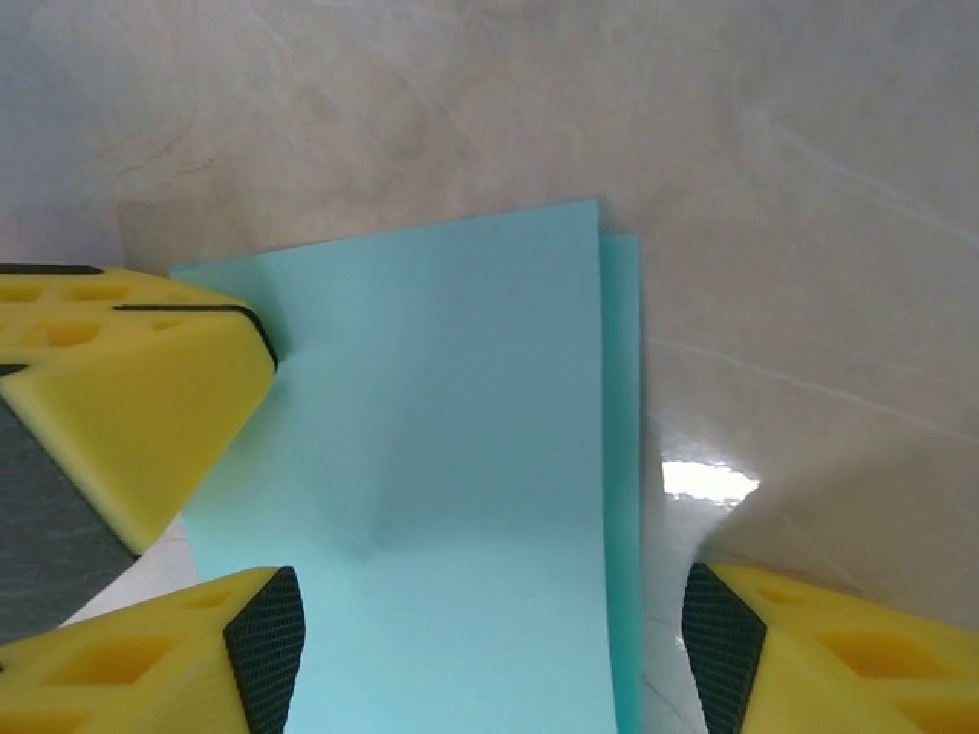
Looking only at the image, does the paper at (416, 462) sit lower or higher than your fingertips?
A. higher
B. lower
A. higher

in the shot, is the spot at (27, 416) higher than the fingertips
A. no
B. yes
B. yes

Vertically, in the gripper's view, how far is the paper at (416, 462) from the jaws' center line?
up: 0.8 cm

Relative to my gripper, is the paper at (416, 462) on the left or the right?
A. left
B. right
A. left

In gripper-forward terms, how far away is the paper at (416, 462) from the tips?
2.4 cm

